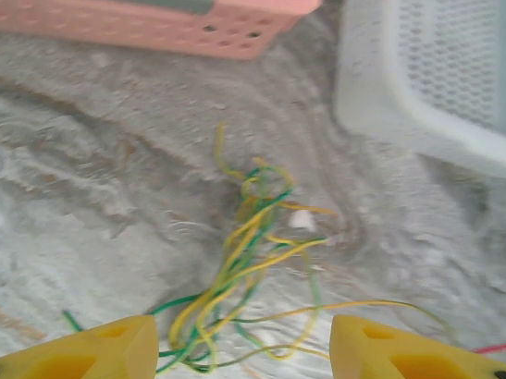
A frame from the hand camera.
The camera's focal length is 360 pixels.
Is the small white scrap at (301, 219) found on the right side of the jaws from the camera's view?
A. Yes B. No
A. Yes
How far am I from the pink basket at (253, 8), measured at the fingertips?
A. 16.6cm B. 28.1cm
A. 16.6cm
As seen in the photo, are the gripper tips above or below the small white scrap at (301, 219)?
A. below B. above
A. below
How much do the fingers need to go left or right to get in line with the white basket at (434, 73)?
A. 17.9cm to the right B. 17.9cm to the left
A. 17.9cm to the right
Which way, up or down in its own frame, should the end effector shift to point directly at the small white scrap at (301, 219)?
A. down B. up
A. down
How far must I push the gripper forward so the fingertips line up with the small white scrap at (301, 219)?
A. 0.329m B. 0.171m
B. 0.171m
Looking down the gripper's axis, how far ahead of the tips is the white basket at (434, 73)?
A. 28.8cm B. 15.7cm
A. 28.8cm
